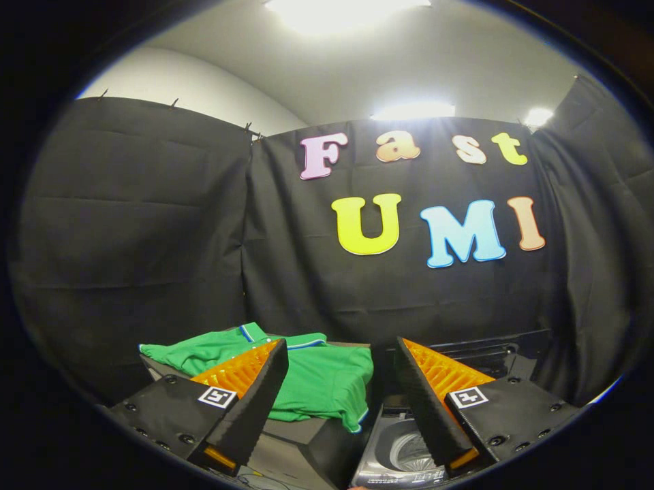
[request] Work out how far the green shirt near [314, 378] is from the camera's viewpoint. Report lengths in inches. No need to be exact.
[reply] 10in.
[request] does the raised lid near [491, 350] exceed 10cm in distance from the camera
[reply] Yes.
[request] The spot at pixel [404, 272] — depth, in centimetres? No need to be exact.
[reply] 91cm.
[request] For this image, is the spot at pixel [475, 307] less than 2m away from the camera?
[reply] Yes.
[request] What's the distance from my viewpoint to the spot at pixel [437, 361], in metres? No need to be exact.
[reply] 0.10m.
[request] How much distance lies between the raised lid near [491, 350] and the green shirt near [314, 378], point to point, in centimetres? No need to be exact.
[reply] 32cm.
